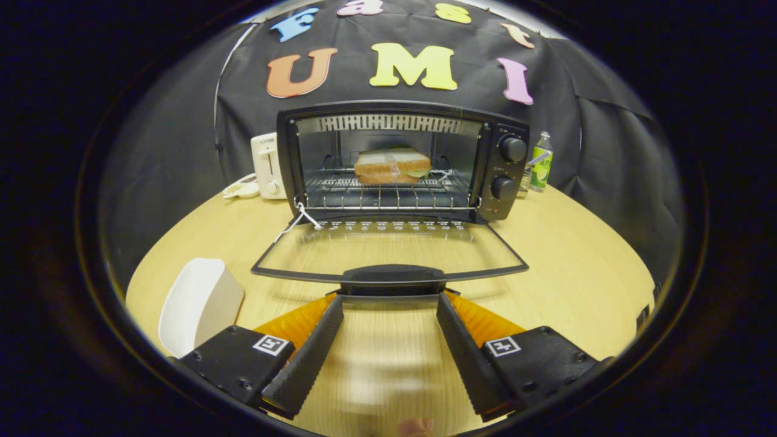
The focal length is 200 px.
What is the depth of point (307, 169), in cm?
25.5
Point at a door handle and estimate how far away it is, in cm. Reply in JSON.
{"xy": [393, 280], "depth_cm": 14.7}
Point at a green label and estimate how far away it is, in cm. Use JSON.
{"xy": [543, 166], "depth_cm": 42.8}
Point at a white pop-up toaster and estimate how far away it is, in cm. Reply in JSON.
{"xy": [268, 165], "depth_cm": 31.3}
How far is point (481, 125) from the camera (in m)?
0.205
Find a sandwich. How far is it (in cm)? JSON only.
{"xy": [391, 165], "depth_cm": 25.0}
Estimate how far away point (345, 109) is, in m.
0.183
